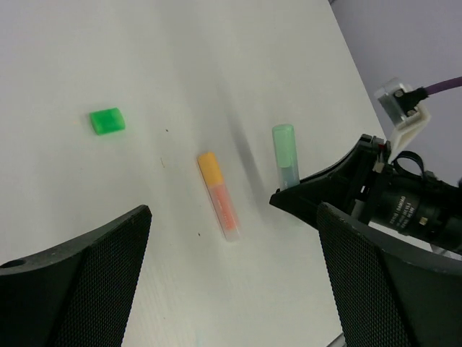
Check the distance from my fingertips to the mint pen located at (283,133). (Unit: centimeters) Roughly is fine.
20cm.
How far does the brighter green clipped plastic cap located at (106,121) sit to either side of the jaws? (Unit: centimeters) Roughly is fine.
For the brighter green clipped plastic cap located at (106,121): 14cm left.
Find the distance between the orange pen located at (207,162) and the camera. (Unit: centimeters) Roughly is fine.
Roughly 36cm from the viewpoint.
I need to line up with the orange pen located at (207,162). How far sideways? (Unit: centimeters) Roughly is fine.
3cm left, approximately.
